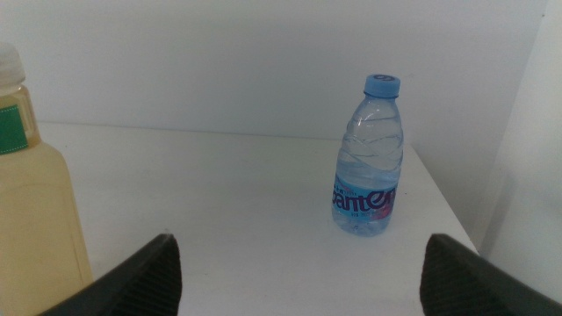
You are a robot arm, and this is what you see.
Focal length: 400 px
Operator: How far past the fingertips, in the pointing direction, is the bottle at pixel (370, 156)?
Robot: 24.8 cm
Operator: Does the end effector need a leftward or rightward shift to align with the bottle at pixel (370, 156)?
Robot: right
